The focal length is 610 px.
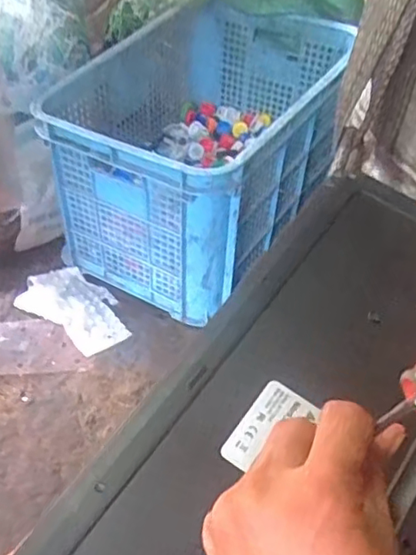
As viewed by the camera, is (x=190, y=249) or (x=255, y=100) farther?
(x=255, y=100)

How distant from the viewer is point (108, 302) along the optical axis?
1.059m

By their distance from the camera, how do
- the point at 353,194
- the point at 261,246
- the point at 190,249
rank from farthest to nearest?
the point at 261,246, the point at 190,249, the point at 353,194

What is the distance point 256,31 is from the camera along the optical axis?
3.917 ft

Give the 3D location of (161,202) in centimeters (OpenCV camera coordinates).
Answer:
(-6.9, -10.4, 89.9)

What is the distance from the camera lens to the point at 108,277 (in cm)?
107.3

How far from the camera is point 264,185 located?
0.968 meters

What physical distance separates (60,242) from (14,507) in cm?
50.6

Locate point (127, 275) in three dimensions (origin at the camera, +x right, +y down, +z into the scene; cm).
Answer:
(-14.1, -0.1, 105.1)

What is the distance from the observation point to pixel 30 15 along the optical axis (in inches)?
36.83

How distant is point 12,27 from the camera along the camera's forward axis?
916 mm

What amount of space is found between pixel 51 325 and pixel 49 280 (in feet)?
0.330

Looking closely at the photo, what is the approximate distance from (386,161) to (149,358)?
449 millimetres

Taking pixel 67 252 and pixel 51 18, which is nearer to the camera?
pixel 51 18

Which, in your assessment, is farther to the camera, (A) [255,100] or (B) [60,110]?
(A) [255,100]

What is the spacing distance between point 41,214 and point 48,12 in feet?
1.007

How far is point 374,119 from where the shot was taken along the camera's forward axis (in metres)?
0.781

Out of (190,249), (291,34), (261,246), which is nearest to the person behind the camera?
(190,249)

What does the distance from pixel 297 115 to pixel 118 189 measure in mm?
283

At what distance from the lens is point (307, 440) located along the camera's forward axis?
26.4 centimetres

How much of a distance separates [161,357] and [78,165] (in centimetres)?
32.3

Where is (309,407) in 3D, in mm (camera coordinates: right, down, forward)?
(58, 76, 349)

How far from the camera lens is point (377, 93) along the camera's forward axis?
2.391 feet
